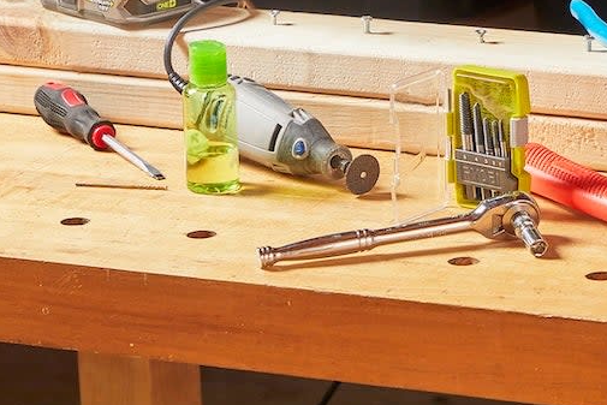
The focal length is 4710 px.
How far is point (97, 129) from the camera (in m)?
3.437
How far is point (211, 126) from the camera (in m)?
3.332
